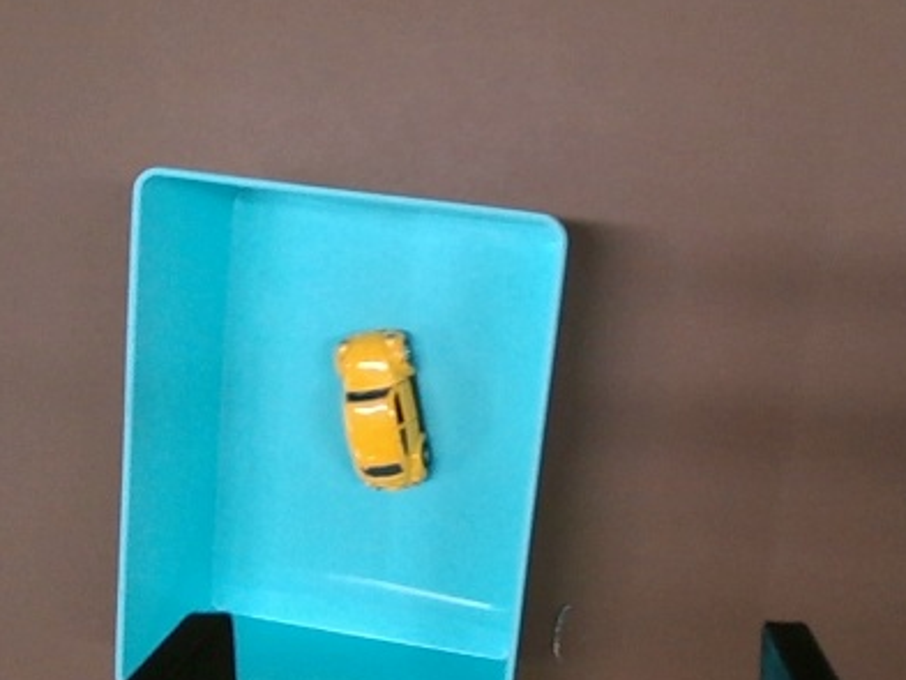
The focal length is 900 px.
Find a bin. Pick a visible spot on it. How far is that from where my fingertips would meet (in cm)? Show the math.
Where the fingertips would meet: pixel (499, 672), depth ≈ 16.4 cm
Bin: pixel (176, 462), depth ≈ 57.9 cm
Forward = object depth − fingertip depth = 57.9 − 16.4 = 41.5 cm
Right of the fingertips ≈ -23.7 cm
Down from the fingertips ≈ 2.1 cm
Total distance = √(forward² + right² + down²) = √(41.5² + (-23.7)² + 2.1²) = 47.8 cm
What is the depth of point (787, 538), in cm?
58.7
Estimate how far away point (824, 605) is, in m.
0.59
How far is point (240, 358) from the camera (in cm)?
60.8
